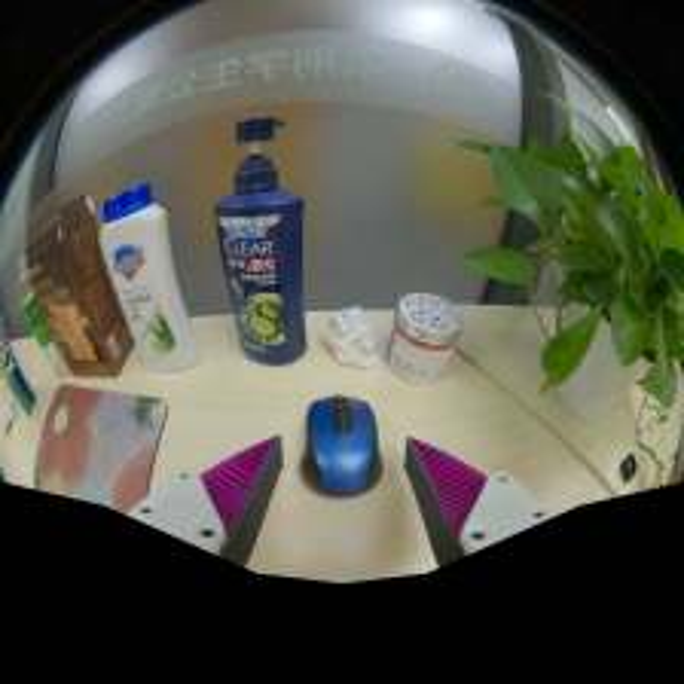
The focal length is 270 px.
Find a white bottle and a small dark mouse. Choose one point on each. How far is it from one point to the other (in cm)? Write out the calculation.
White bottle: pixel (132, 236), depth ≈ 15.7 cm
Small dark mouse: pixel (343, 456), depth ≈ 17.0 cm
Gap across the image ≈ 24.2 cm
Depth gap = 17.0 - 15.7 = 1.3 cm
Total distance = √(gap across the image² + depth gap²) = √(24.2² + 1.3²) = 24.2 cm
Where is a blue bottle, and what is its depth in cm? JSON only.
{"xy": [261, 227], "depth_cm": 18.0}
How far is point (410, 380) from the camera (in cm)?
26.9
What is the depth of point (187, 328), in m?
0.25
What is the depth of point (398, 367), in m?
0.27
